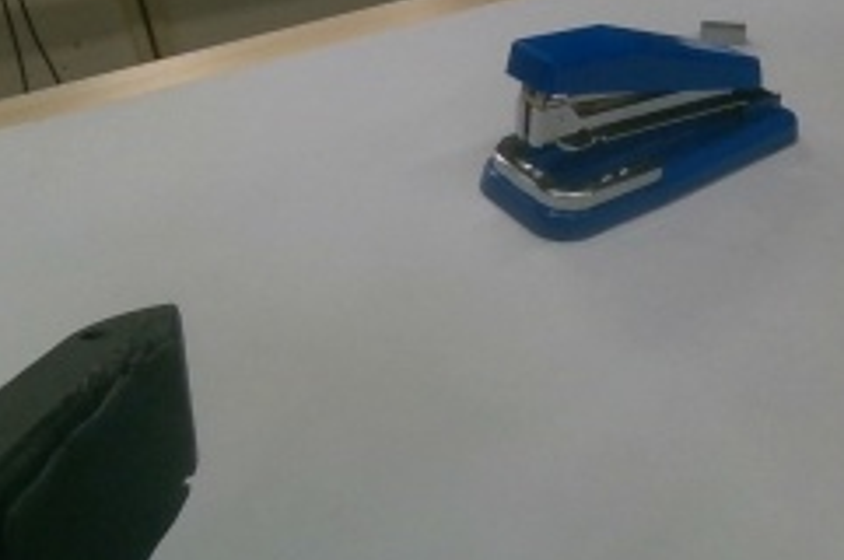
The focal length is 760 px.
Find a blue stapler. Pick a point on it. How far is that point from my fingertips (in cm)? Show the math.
Where the fingertips would meet: at (520, 337), depth: about 11.4 cm
Blue stapler: at (649, 113), depth: about 28.8 cm
Forward = object depth - fingertip depth = 28.8 - 11.4 = 17.4 cm
Right of the fingertips: about 6.4 cm
Down from the fingertips: about -7.4 cm
Total distance = sqrt(forward^2 + right^2 + down^2) = sqrt(17.4^2 + 6.4^2 + (-7.4)^2) = 20.0 cm
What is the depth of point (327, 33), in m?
0.503
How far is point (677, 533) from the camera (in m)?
0.178
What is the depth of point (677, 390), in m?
0.213
